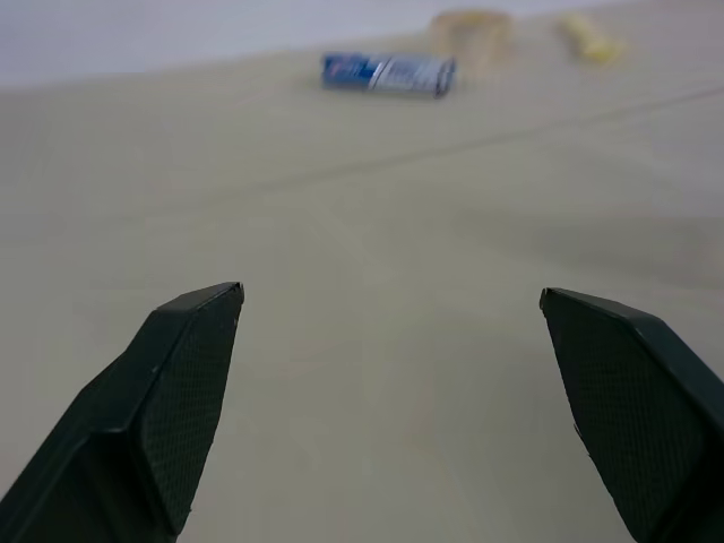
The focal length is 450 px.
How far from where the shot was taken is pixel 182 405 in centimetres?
6.8

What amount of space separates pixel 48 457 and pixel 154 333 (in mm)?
21

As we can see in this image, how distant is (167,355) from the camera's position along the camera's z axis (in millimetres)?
65

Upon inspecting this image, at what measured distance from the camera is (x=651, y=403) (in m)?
0.066

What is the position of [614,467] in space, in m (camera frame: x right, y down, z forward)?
(0.042, 0.033, 0.073)

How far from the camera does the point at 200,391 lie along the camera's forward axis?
0.245 feet

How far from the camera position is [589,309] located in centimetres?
8.4

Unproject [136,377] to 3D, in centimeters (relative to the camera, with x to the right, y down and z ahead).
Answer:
(-3.2, 1.5, 6.2)

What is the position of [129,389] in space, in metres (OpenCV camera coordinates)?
(-0.032, 0.016, 0.061)

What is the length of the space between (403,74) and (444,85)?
5.1 cm

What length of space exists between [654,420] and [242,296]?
8.1 cm

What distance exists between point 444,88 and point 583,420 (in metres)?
0.466

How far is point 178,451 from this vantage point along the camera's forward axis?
6.7 cm

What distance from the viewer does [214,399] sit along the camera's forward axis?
0.081 metres

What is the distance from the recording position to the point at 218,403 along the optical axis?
0.084m

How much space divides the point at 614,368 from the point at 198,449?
71 millimetres

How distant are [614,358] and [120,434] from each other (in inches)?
2.97

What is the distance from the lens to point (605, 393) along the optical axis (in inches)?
3.01
